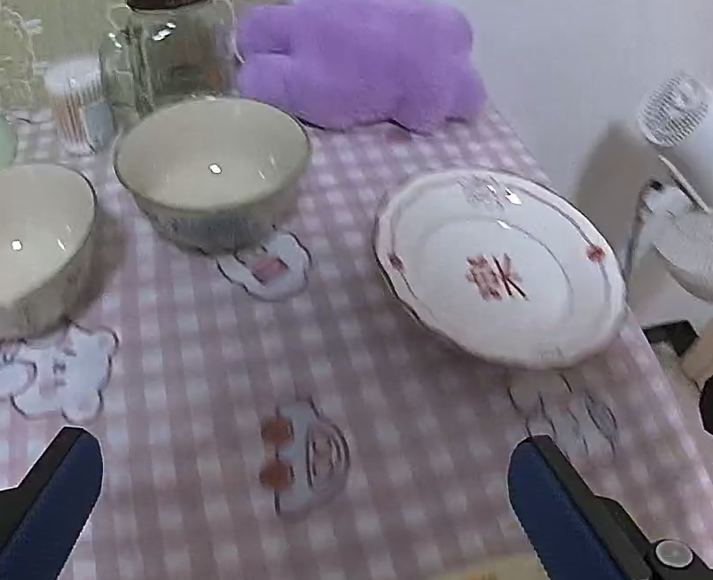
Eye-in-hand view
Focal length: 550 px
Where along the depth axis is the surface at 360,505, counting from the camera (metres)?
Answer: Depth: 0.262 metres.
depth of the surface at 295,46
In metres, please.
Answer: Looks like 0.438 metres.
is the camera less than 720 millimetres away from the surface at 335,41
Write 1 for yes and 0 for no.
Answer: 1
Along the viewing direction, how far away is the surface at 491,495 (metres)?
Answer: It's roughly 0.272 metres from the lens.
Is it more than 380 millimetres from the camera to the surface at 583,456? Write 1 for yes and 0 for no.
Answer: 0
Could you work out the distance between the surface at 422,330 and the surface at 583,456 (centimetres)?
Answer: I'd say 12.7 centimetres.
